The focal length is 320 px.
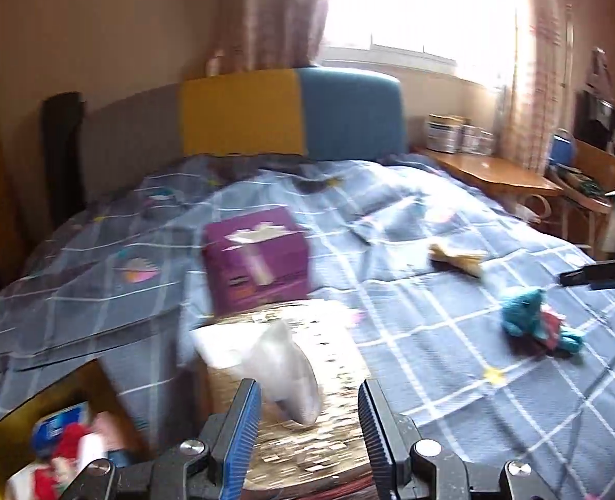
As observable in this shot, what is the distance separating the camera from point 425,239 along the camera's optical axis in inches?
23.39

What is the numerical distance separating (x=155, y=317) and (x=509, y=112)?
1.76 m

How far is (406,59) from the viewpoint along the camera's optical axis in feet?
4.12

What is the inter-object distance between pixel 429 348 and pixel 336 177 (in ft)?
1.88

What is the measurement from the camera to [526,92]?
1.16 metres

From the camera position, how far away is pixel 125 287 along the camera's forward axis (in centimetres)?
47.5

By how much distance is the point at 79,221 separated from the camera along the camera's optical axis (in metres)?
0.77

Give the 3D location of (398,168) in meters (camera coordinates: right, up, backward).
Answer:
(0.267, 0.249, -0.905)

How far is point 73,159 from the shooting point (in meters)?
0.86

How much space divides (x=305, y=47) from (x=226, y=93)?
13.80 inches

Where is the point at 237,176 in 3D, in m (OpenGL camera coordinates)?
(-0.208, 0.225, -0.924)

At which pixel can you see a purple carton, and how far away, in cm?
(257,257), 29.4 cm

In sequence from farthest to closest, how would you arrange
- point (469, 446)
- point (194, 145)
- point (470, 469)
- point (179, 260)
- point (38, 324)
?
point (194, 145), point (179, 260), point (38, 324), point (469, 446), point (470, 469)

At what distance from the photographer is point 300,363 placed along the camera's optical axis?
17.7 centimetres

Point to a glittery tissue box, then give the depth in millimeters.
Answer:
[326,349], 219 millimeters

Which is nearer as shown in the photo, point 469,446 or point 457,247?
point 469,446

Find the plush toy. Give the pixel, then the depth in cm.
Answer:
[528,314], 34.6 cm

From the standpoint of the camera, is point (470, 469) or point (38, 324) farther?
point (38, 324)

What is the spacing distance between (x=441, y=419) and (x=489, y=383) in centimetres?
8.6

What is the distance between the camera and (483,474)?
2.17 inches
